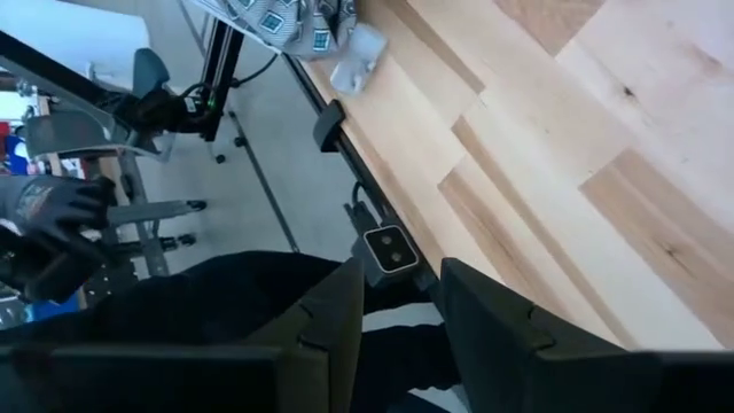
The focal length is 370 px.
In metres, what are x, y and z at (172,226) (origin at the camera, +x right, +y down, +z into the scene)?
(-1.836, 0.165, 3.499)

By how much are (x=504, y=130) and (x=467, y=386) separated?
0.756 feet

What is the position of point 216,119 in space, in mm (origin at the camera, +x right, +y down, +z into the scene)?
(-278, -164, 683)

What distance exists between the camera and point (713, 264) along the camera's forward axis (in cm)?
19.7

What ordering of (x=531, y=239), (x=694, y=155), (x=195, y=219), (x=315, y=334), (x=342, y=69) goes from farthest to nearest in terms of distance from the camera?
(x=195, y=219)
(x=342, y=69)
(x=531, y=239)
(x=694, y=155)
(x=315, y=334)

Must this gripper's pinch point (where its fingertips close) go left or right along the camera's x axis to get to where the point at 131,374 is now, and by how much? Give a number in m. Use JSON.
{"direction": "left", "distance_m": 0.033}

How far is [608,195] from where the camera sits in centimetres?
23.0

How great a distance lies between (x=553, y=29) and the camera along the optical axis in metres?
0.243

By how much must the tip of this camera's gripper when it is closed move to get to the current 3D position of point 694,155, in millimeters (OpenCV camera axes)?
(165, -47, 89)

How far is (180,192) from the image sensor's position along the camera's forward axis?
12.341ft

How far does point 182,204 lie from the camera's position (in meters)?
3.349

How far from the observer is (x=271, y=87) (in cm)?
220.9

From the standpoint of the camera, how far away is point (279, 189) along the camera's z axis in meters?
2.264

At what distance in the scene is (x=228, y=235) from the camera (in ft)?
9.706

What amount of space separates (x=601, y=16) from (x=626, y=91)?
1.90 inches

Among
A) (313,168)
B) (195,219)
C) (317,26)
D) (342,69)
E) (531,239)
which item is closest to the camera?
(531,239)

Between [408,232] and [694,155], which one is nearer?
[694,155]

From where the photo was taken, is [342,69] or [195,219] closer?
[342,69]

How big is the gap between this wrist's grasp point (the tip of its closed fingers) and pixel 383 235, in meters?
0.231

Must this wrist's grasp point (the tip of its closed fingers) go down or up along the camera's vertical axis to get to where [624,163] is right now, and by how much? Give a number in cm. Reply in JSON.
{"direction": "up", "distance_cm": 4.6}

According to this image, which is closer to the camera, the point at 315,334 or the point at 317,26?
the point at 315,334

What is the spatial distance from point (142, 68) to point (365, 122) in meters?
2.488

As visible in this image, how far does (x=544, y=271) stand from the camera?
266 mm

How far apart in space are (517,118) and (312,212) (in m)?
1.796

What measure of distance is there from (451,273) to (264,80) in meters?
2.395

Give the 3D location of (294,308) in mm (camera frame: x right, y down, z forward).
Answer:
(-14, 19, 73)

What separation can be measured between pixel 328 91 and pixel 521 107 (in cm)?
23.5
